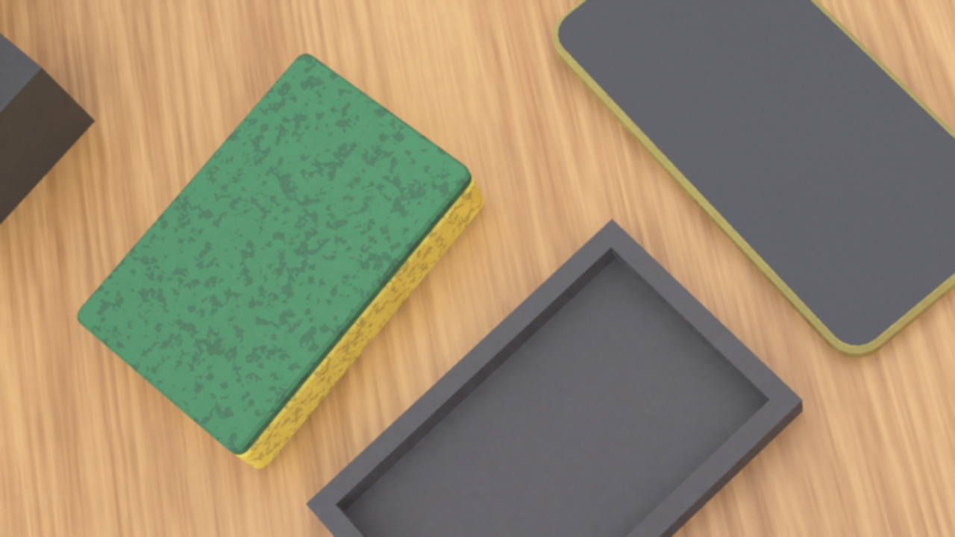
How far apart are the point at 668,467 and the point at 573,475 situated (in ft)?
0.094

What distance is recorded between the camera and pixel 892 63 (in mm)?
527

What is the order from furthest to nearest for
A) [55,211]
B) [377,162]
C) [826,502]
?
[55,211], [377,162], [826,502]

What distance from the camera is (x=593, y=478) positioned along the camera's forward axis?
499mm

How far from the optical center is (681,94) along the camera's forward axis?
528mm

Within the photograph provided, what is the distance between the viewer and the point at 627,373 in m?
0.508

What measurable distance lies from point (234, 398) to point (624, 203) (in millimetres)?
136

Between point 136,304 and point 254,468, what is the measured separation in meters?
0.063

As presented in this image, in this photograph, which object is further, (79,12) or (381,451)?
(79,12)

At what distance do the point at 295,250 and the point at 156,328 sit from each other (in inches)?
1.94

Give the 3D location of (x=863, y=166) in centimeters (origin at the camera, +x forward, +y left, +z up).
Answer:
(50.9, -11.8, 3.1)

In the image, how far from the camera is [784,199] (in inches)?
20.09

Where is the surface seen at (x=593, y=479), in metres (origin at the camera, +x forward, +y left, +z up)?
(0.499, -0.035, -0.063)

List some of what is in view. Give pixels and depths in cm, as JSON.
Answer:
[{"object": "sponge", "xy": [282, 259], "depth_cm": 51.6}]

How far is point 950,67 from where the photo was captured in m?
0.522

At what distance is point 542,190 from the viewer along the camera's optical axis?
0.536 metres

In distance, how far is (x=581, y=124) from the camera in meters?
0.540

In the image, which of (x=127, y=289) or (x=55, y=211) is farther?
(x=55, y=211)
